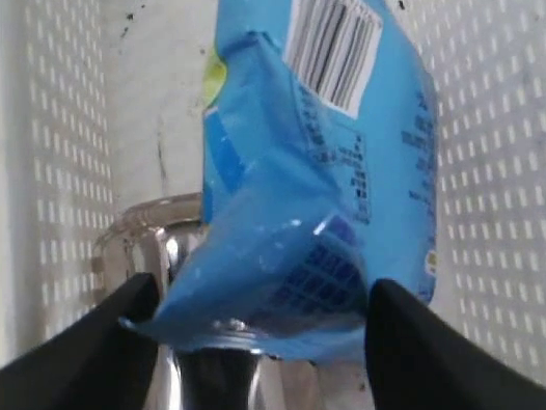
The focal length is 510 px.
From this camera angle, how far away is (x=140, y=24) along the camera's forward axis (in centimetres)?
20.8

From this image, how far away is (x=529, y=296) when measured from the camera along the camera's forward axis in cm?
16.5

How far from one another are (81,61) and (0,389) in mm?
132

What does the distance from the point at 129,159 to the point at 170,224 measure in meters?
0.075

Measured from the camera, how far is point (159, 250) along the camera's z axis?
13.7cm

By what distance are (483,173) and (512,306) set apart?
0.045m

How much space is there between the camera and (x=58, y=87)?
147 millimetres

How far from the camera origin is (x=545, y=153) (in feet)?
0.493

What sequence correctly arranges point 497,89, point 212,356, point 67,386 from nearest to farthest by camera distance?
point 67,386 → point 212,356 → point 497,89

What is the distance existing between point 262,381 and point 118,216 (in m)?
0.090

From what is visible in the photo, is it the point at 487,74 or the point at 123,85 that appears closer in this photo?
the point at 487,74

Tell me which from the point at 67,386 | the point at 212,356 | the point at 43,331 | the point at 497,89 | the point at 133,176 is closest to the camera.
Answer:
the point at 67,386

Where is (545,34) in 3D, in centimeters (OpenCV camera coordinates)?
(7.5, -4.7, 14.4)

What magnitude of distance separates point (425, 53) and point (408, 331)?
5.86 inches

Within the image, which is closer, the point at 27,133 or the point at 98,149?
the point at 27,133

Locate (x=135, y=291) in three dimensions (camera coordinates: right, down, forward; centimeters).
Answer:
(-2.8, 1.7, 10.3)

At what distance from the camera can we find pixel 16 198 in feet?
0.373

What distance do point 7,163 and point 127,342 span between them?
0.169 feet

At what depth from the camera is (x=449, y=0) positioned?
0.617ft

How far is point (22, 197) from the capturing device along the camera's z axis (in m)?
0.116

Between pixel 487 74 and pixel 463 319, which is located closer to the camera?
pixel 487 74

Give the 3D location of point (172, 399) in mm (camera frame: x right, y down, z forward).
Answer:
(-27, 53, 142)

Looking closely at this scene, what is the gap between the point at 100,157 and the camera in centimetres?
18.6
